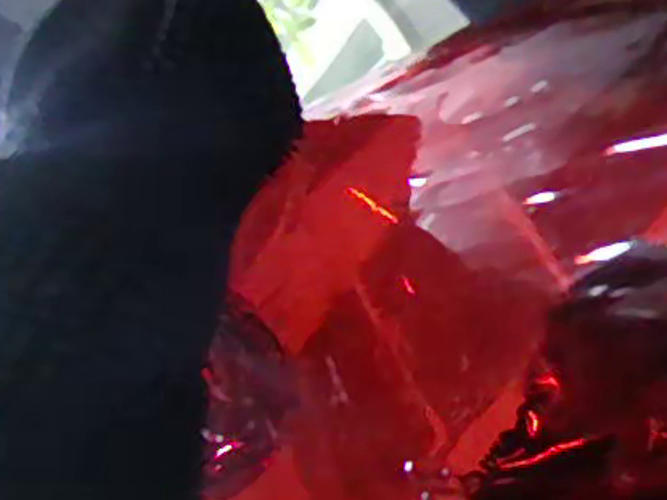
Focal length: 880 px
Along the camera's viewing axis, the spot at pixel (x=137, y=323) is 7.1 centimetres out.
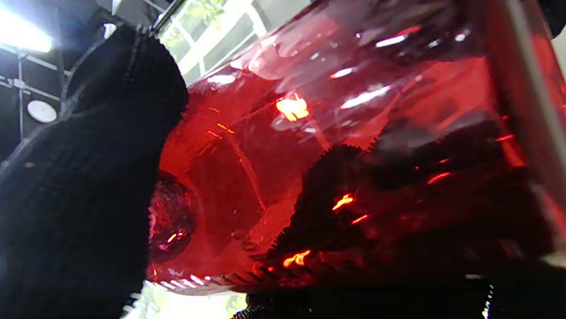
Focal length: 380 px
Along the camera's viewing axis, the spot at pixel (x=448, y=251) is 7.0 centimetres out.
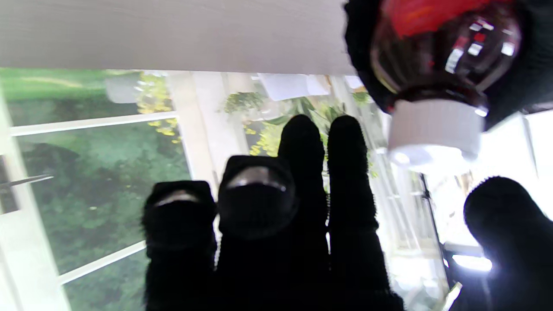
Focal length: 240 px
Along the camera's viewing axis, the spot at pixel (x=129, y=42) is 31.7 centimetres out.
